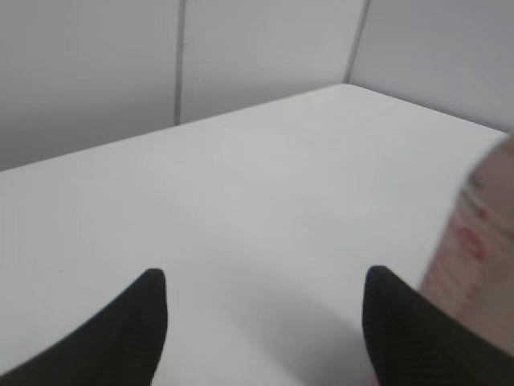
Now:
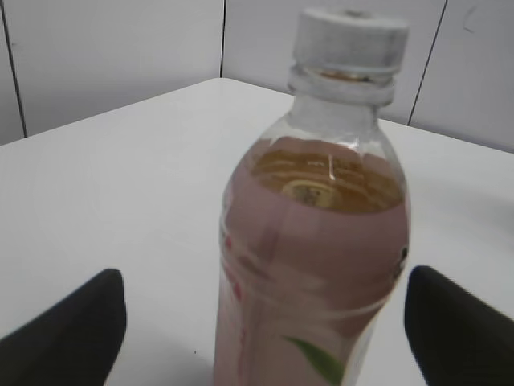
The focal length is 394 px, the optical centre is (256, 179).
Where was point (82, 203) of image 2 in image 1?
[239, 185]
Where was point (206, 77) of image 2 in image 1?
[332, 82]
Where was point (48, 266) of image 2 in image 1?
[221, 233]
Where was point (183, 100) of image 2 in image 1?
[313, 102]
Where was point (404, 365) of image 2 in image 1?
out of view
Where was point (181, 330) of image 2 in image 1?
[340, 306]
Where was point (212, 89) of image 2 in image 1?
[339, 94]
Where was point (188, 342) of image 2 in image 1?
[348, 318]
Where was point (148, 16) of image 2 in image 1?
[292, 22]
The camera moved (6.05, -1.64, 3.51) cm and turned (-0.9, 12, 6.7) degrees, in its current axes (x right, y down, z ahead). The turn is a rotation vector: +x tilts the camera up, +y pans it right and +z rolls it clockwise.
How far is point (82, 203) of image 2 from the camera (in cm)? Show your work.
Same point in image 1: (239, 185)
Lens distortion: small
Without the rotation = (239, 185) rotated by (0.9, -12, -6.7) degrees = (155, 186)
Shift in x = 155 − 82 = 73 px
Pixels from centre = 155 − 256 = -101 px
Depth = (focal length × move right − pixels from centre × move ahead) ÷ shift = (394 × 6.05 − (-101) × 3.51) ÷ 73 = (2383.7 − (-354.51)) ÷ 73 = 2738.21 ÷ 73 = 37.5 cm
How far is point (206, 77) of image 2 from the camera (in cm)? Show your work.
Same point in image 1: (332, 82)
Lens distortion: small
Without the rotation = (332, 82) rotated by (0.9, -12, -6.7) degrees = (237, 74)
Shift in x = 237 − 206 = 31 px
Pixels from centre = 237 − 256 = -19 px
Depth = (focal length × move right − pixels from centre × move ahead) ÷ shift = (394 × 6.05 − (-19) × 3.51) ÷ 31 = (2383.7 − (-66.69)) ÷ 31 = 2450.39 ÷ 31 = 79.0 cm
